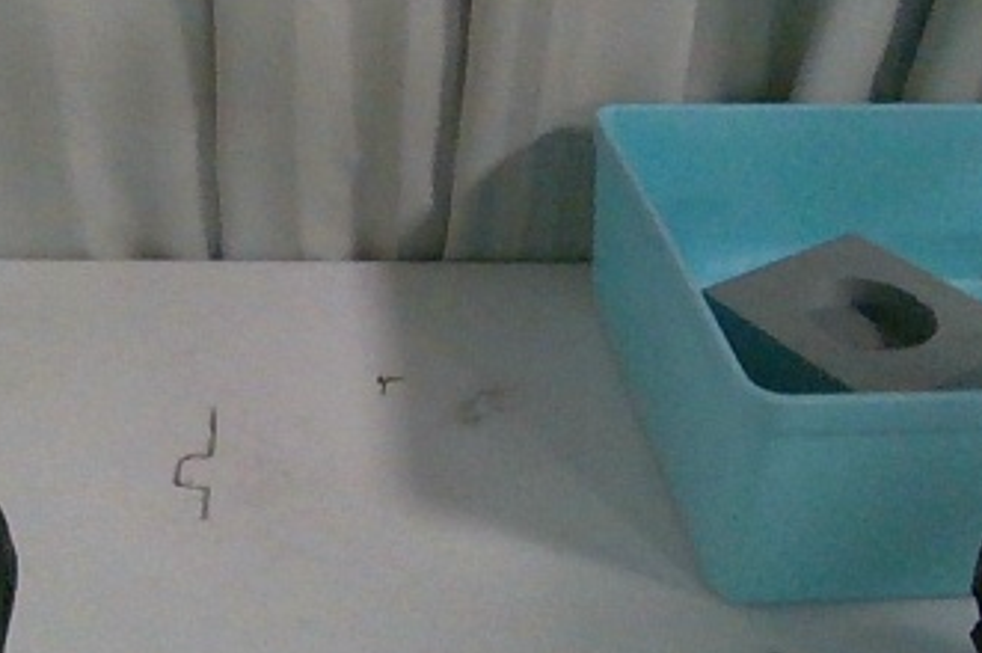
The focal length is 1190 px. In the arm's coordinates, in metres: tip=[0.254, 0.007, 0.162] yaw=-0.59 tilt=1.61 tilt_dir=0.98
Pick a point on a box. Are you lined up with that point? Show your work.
Box: pixel (838, 491)
Going straight down, the gripper lands: below the picture
Offset right in the picture ≈ 0.161 m
Offset up in the picture ≈ 0.241 m
Picture right, in the arm's axes = (cos(yaw), sin(yaw)) = (cos(-0.59), sin(-0.59)) = (0.831, -0.556)
Picture up, in the arm's axes = (-sin(yaw), cos(yaw)) = (0.556, 0.831)
Move = offset right × picture right + offset up × picture up = 0.161 × (0.831, -0.556) + 0.241 × (0.556, 0.831) = (0.268, 0.111) m
Target = tip + move = (0.254, 0.007) + (0.268, 0.111) = (0.522, 0.118) m
Distance to move = √(0.268² + 0.111²) = 0.290 m
Lined up (within 0.02 m)? 0.290 ≥ 0.02, so no
